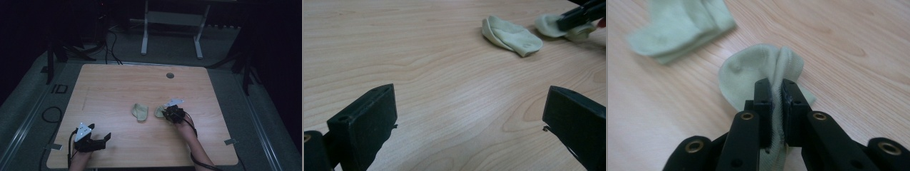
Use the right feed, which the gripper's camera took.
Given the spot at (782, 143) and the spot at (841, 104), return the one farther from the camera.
the spot at (841, 104)
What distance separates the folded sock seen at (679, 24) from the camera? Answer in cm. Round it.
14 centimetres
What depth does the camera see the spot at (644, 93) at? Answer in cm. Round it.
13 centimetres
